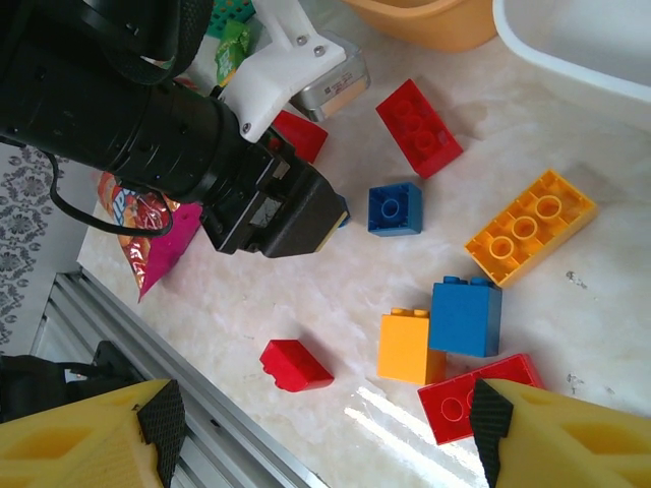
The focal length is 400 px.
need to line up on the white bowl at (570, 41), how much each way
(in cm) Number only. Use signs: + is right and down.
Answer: 14.8, -8.1
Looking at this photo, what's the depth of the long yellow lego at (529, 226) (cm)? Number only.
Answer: 22.3
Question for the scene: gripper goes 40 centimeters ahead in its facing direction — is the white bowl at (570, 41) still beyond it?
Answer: no
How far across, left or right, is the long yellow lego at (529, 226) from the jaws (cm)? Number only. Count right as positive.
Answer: 11.4
